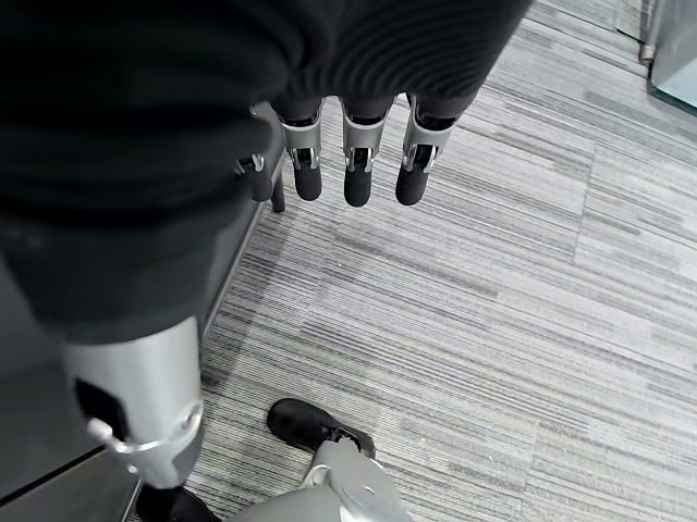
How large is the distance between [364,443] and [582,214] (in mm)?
602

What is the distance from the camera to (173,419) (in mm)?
92

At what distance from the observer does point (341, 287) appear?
620mm

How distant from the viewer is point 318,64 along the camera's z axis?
6.9 centimetres

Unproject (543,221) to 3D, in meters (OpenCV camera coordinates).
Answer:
(0.414, -0.107, 0.671)

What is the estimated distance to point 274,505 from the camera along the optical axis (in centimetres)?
27.2

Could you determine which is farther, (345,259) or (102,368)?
(345,259)

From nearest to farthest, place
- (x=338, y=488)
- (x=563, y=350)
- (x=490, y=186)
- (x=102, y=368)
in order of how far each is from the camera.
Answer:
(x=102, y=368) → (x=338, y=488) → (x=563, y=350) → (x=490, y=186)

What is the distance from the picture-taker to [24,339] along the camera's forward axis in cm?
13.6

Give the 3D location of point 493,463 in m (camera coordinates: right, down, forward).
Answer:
(0.271, 0.313, 0.573)

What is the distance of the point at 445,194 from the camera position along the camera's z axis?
671 mm

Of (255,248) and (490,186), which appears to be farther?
(490,186)

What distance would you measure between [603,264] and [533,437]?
355 mm

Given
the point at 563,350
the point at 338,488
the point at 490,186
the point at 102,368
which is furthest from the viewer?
the point at 490,186

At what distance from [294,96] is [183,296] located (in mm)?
55

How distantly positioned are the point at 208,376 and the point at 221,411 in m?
0.060

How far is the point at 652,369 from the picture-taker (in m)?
0.623

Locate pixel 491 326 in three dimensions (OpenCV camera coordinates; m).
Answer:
(0.290, 0.092, 0.621)

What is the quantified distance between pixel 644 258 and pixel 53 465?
0.912 meters

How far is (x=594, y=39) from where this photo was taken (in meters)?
0.772

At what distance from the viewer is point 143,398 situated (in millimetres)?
80

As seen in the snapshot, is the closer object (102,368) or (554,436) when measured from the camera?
(102,368)

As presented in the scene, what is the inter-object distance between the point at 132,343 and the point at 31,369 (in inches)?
4.72
